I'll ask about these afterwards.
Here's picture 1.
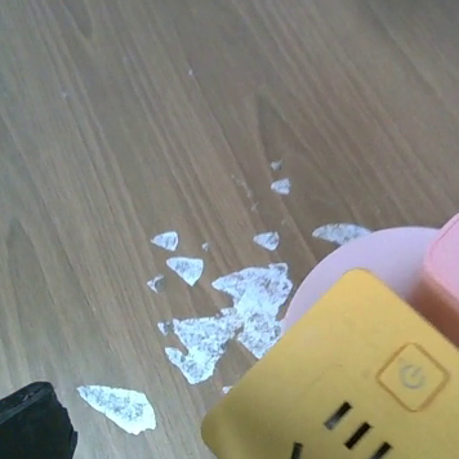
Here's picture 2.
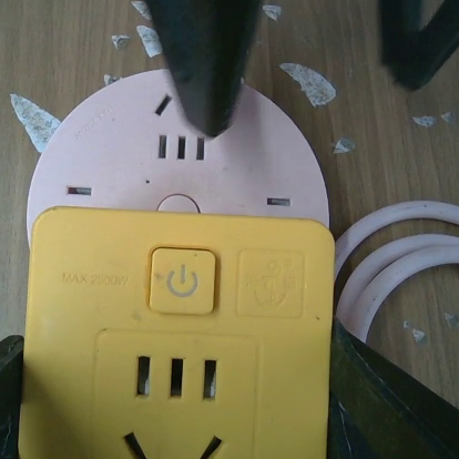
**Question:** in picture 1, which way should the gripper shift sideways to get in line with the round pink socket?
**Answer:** right

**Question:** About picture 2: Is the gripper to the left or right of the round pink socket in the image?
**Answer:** right

